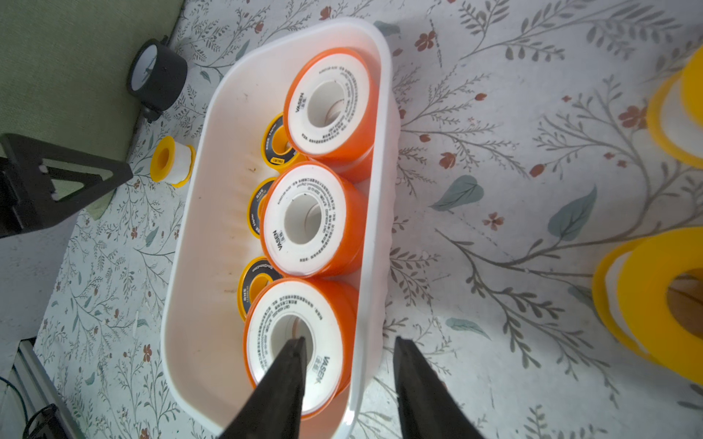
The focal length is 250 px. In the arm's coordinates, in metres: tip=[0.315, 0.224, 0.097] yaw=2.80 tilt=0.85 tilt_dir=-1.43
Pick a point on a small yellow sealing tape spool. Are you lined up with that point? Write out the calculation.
Small yellow sealing tape spool: at (279, 154)
Going straight down, the gripper lands at: (369, 345)
Offset right in the image ≈ -0.106 m
Offset up in the image ≈ 0.134 m
Image right, in the arm's axes = (cos(yaw), sin(yaw)) = (cos(2.80), sin(2.80)) = (-0.942, 0.335)
Image up, in the arm's axes = (-sin(yaw), cos(yaw)) = (-0.335, -0.942)
Move = offset right × image right + offset up × image up = -0.106 × (-0.942, 0.335) + 0.134 × (-0.335, -0.942) = (0.055, -0.162) m
New position = tip + move = (0.315, 0.224) + (0.055, -0.162) = (0.370, 0.062) m
Length of the move = √(0.055² + (-0.162)²) = 0.171 m
Lined up (within 0.02 m)? 0.171 ≥ 0.02, so no
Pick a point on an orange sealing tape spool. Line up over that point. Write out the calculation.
Orange sealing tape spool: at (328, 202)
Going straight down, the gripper lands at: (369, 345)
Offset right in the image ≈ -0.032 m
Offset up in the image ≈ 0.071 m
Image right, in the arm's axes = (cos(yaw), sin(yaw)) = (cos(2.80), sin(2.80)) = (-0.942, 0.335)
Image up, in the arm's axes = (-sin(yaw), cos(yaw)) = (-0.335, -0.942)
Move = offset right × image right + offset up × image up = -0.032 × (-0.942, 0.335) + 0.071 × (-0.335, -0.942) = (0.006, -0.078) m
New position = tip + move = (0.315, 0.224) + (0.006, -0.078) = (0.321, 0.146) m
Length of the move = √(0.006² + (-0.078)²) = 0.078 m
Already lined up (within 0.02 m)? 0.078 ≥ 0.02, so no
